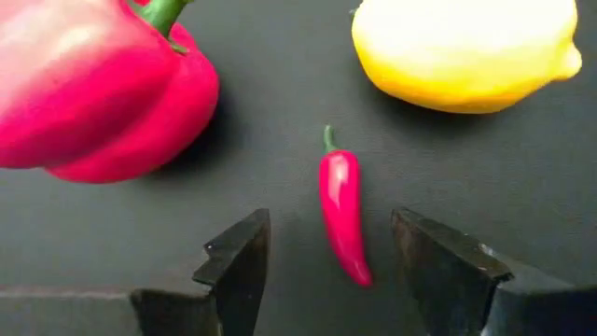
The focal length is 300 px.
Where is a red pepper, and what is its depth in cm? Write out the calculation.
Location: (339, 166)
Edge pixels: (323, 208), (359, 204)
Size in pixels = √((359 − 323)² + (208 − 204)²) = 36 px
True size ≈ 1.4 cm
Distance from the camera = focal length × true size ÷ size in pixels = 300 × 1.4 ÷ 36 = 11.7 cm
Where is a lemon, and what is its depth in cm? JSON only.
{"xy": [459, 55], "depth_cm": 8.7}
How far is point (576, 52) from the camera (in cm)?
9.2
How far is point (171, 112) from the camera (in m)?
0.10
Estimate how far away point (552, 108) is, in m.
0.12
